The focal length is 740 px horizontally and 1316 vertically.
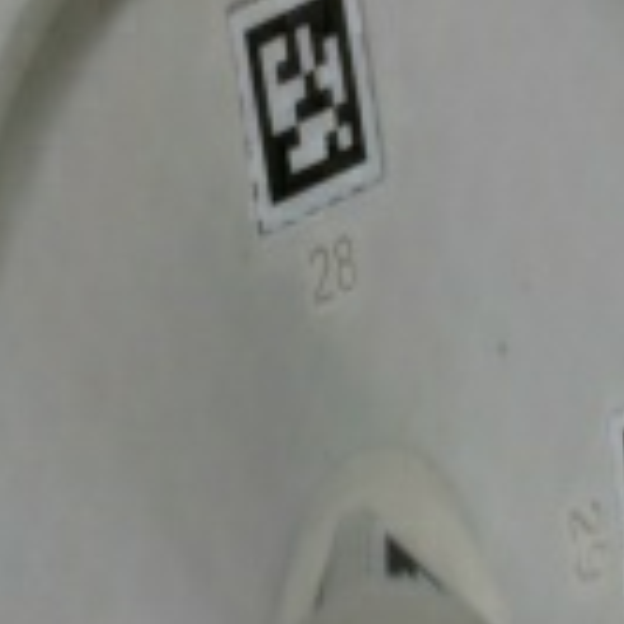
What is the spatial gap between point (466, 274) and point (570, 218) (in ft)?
0.070

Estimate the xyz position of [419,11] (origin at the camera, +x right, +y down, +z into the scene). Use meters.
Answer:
(0.021, -0.033, 0.146)

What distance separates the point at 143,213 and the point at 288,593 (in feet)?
0.168

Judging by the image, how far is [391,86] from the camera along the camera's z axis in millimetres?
146

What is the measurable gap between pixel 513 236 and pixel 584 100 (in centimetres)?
2.0

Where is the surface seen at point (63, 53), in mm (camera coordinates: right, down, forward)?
(-48, -28, 148)

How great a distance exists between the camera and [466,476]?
0.147 metres

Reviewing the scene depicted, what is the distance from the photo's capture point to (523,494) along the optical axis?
146 mm

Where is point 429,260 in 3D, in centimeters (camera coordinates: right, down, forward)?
(2.3, -0.6, 14.6)

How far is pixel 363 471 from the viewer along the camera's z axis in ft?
0.478

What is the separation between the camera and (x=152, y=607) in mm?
150

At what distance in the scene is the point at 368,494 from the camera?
143mm

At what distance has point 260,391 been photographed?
0.149 meters

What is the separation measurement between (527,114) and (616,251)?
2.4cm

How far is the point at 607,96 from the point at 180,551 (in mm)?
99

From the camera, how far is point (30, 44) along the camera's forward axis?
5.73 inches

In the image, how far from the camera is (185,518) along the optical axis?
0.491ft
